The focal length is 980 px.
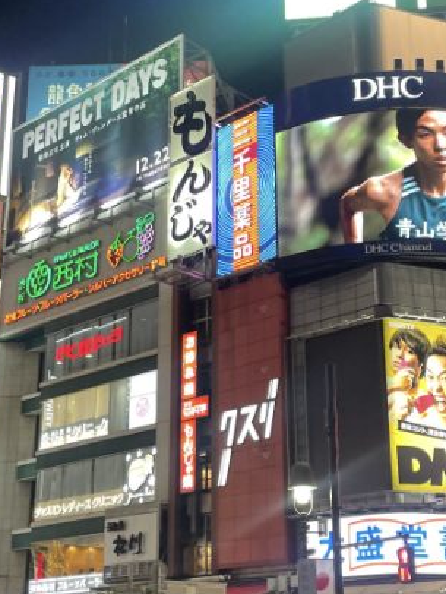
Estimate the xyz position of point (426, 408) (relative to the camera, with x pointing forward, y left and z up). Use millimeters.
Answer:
(38313, -8033, -4422)

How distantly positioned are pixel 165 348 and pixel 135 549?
9.02 metres

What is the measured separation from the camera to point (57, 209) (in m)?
55.0

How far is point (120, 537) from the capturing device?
42.7 meters

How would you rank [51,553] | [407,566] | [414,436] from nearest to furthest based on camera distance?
[407,566] → [414,436] → [51,553]

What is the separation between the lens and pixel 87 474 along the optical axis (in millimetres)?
48037

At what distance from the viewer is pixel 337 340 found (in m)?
39.7

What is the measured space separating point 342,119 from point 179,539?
764 inches

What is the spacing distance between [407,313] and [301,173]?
7.76 meters

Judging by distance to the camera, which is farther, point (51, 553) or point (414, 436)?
point (51, 553)

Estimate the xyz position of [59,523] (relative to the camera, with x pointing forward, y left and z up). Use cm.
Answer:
(4846, 805, -1113)

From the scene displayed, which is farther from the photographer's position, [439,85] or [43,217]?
[43,217]

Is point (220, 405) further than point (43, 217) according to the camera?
No

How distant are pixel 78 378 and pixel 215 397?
10.2m

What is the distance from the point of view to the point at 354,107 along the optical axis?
4195cm

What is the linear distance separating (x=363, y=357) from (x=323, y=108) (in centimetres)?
1119

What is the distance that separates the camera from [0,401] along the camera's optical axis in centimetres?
5568

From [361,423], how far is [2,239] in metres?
31.6

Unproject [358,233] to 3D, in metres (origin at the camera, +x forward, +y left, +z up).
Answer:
(39.97, -5.58, 2.60)

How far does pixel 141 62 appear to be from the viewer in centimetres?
5361

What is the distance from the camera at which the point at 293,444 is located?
130 feet

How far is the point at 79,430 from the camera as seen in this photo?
4926cm

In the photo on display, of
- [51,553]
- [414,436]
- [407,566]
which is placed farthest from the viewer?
[51,553]
